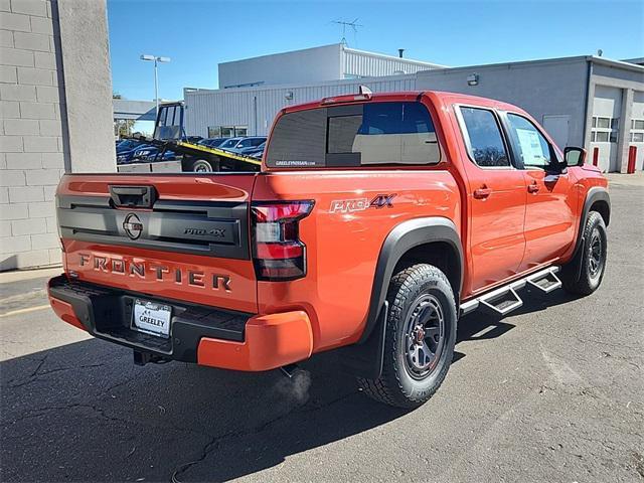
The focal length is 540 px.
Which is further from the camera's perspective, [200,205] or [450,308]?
[450,308]

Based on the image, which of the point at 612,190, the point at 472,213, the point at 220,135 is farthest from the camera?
the point at 220,135

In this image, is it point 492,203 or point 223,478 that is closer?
point 223,478

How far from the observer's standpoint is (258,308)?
268cm

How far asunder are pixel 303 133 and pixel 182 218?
6.93 ft

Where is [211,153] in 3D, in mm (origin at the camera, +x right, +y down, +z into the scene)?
(-3174, -2536, 15672)

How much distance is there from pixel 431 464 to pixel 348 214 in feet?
4.63

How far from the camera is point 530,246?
4797 millimetres

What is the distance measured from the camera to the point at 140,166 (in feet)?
33.1

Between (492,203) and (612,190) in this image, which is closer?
(492,203)

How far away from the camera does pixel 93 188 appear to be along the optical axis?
332cm

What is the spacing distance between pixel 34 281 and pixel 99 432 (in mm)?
4296

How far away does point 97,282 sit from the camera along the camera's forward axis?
3.46 m

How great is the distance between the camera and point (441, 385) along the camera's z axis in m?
3.88

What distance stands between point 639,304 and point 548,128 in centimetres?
1844

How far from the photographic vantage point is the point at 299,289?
8.79ft

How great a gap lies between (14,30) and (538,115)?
20.0 metres

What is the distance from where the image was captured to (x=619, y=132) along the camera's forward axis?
25547 millimetres

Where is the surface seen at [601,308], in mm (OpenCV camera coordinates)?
(2923, 700, 5695)

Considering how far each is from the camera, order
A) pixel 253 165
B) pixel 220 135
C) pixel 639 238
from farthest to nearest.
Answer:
pixel 220 135
pixel 253 165
pixel 639 238

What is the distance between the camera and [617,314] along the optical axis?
5484 mm

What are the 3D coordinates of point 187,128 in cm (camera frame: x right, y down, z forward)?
(-950, -800, 3847)

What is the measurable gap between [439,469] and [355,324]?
0.87m
